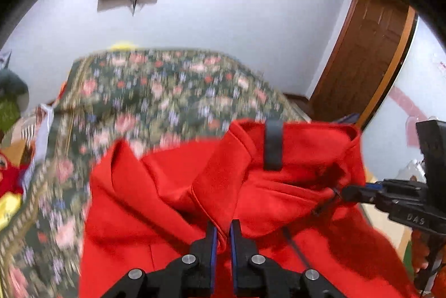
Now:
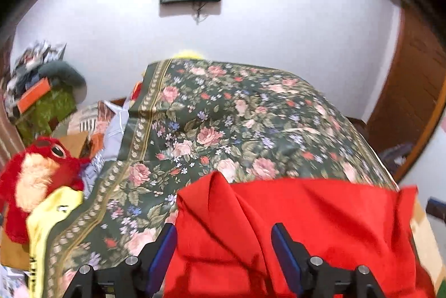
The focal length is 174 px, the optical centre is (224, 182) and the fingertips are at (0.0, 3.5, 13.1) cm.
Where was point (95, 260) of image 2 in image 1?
[30, 257]
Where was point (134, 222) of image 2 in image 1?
[59, 216]
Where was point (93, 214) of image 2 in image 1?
[29, 215]
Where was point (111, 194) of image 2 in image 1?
[41, 193]
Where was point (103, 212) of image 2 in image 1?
[36, 211]
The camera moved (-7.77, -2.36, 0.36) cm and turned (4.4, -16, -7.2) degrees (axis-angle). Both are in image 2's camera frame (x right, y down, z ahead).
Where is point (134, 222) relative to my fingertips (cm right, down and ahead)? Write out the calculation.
In image 1: (59, 216)
Lens distortion: too large to triangulate
Depth by eye ≈ 26.2 cm
Right of the camera ≈ -15.4 cm
Down from the camera ≈ 7.0 cm
From the fingertips = (right, down, depth) − fingertips = (-15.4, 7.0, 26.2) − (0.0, 3.5, 13.1) = (-15.4, 3.5, 13.1) cm
Between the fingers? no
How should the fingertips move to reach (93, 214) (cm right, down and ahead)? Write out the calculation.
In image 1: (29, 215)
Lens distortion: too large to triangulate
Depth by eye ≈ 24.6 cm
Right of the camera ≈ -23.8 cm
Down from the camera ≈ 6.0 cm
From the fingertips = (right, down, depth) − fingertips = (-23.8, 6.0, 24.6) − (0.0, 3.5, 13.1) = (-23.8, 2.5, 11.5) cm
Between the fingers? no
